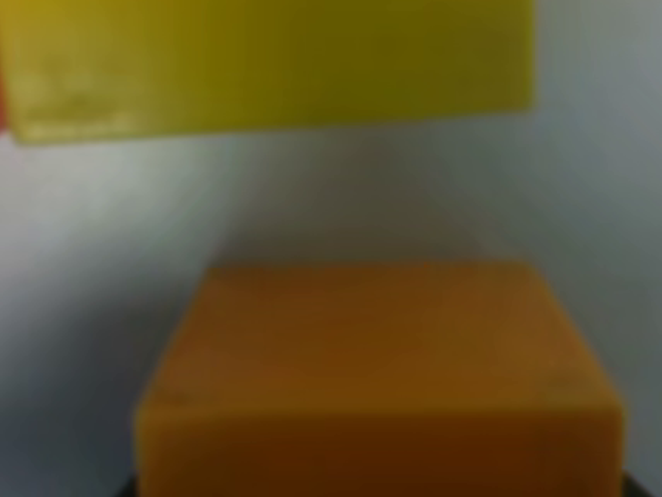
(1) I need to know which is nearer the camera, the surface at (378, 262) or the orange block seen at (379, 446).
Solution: Going with the orange block seen at (379, 446).
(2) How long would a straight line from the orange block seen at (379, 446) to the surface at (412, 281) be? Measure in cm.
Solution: My estimate is 3.1 centimeters.
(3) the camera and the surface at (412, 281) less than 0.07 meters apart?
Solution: no
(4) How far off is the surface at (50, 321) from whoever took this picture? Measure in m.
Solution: Around 0.116 meters.
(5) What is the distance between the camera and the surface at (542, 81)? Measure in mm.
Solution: I'd estimate 110 millimeters.
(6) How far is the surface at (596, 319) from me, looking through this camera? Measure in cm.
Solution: The camera is 11.9 centimeters from the surface at (596, 319).
